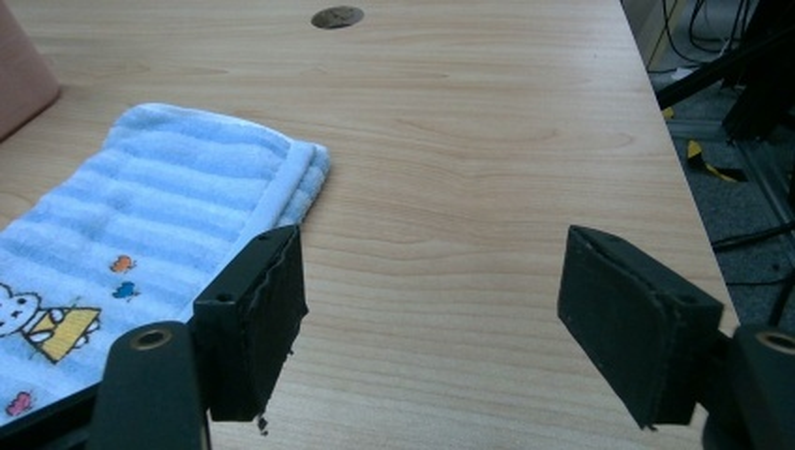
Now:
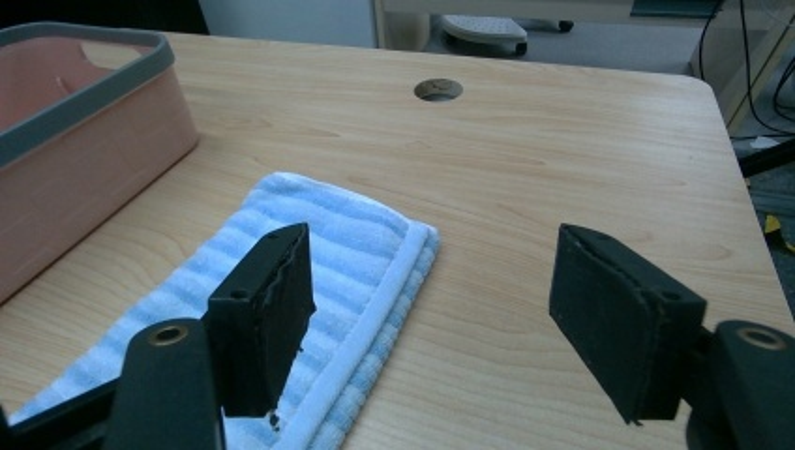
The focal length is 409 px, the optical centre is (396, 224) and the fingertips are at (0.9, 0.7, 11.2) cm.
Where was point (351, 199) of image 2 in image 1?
[224, 123]
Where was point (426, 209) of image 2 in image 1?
[320, 132]
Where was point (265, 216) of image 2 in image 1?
[127, 155]
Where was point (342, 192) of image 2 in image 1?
[213, 117]
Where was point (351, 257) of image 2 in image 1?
[227, 186]
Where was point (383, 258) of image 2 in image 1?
[260, 180]
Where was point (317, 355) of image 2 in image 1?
[183, 292]
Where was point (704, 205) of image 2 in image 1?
[608, 98]
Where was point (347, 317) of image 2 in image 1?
[218, 247]
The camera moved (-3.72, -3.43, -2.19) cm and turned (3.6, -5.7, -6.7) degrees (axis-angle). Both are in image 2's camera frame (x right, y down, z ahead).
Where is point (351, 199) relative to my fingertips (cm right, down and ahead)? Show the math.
Same point in image 1: (224, 123)
Lens distortion: small
Corrected for the turn = (224, 123) rotated by (-3.6, 5.7, 6.7) degrees = (283, 137)
Shift in x = 283 - 351 = -68 px
Pixels from centre = 283 - 396 = -113 px
Depth = (focal length * move right - pixels from centre * move ahead) / shift = (409 * (-3.72) - (-113) * (-2.19)) / (-68) = (-1521.48 - 247.47) / (-68) = -1768.95 / (-68) = 26.0 cm
Right of the camera = (x - centre x) * depth / focal length = (351 - 396) * 26.0 / 409 = -2.9 cm
Down from the camera = (y - centre y) * depth / focal length = (199 - 224) * 26.0 / 409 = -1.6 cm
Offset = (right, down, depth) - fingertips = (-2.9, -1.6, 26.0) - (0.9, 0.7, 11.2) = (-3.8, -2.3, 14.8) cm
Is that point where the fingertips would close? no
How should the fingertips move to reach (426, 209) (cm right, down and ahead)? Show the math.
Same point in image 1: (320, 132)
Lens distortion: small
Corrected for the turn = (320, 132) rotated by (-3.6, 5.7, 6.7) degrees = (372, 154)
Shift in y = 154 - 209 = -55 px
Pixels from centre = 154 - 224 = -70 px
Depth = (focal length * move down - pixels from centre * move ahead) / shift = (409 * (-3.43) - (-70) * (-2.19)) / (-55) = (-1402.87 - 153.3) / (-55) = -1556.17 / (-55) = 28.3 cm
Right of the camera = (x - centre x) * depth / focal length = (426 - 396) * 28.3 / 409 = 2.1 cm
Down from the camera = (y - centre y) * depth / focal length = (209 - 224) * 28.3 / 409 = -1.0 cm
Offset = (right, down, depth) - fingertips = (2.1, -1.0, 28.3) - (0.9, 0.7, 11.2) = (1.2, -1.7, 17.1) cm
Is that point where the fingertips would close? no
